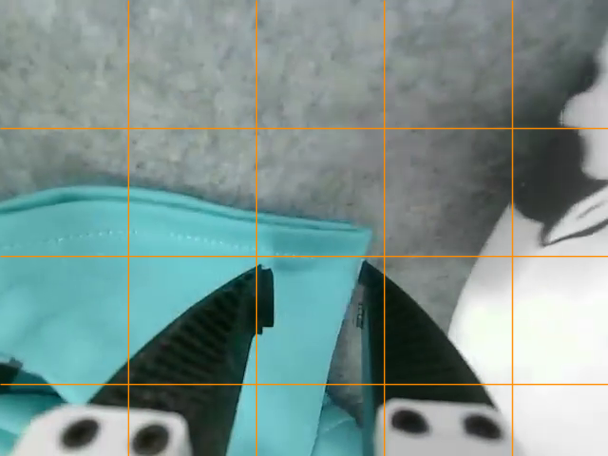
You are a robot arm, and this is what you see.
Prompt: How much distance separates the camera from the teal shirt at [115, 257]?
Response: about 12.8 centimetres

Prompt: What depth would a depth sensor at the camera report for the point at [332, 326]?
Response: about 14.0 centimetres

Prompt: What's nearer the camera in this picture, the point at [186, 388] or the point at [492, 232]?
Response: the point at [186, 388]

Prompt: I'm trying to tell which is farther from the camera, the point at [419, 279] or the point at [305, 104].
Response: the point at [419, 279]

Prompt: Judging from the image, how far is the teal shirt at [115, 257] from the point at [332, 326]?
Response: about 7.0 centimetres

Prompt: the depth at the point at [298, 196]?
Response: about 11.7 centimetres

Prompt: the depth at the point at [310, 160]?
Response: about 11.0 centimetres

